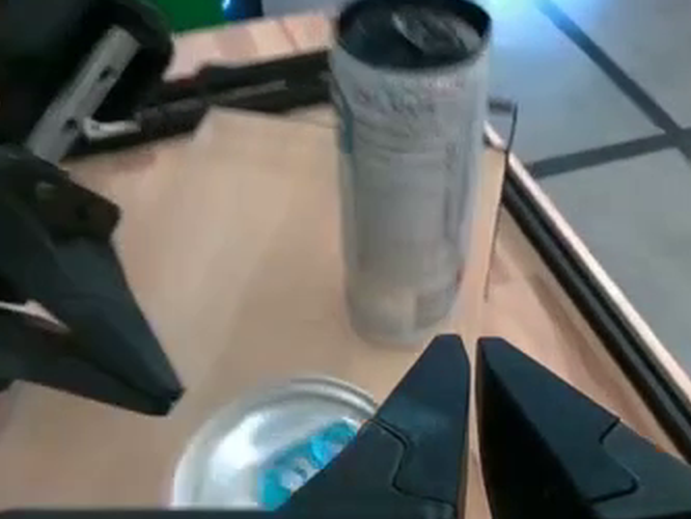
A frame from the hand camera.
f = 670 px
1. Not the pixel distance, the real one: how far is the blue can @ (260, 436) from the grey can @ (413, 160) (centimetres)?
11.6 centimetres
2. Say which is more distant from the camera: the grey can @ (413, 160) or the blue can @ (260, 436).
The grey can
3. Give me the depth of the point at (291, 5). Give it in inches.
103.5 inches
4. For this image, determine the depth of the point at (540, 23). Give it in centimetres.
248.1 centimetres
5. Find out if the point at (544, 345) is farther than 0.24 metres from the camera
Yes
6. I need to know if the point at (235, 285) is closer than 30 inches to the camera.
Yes
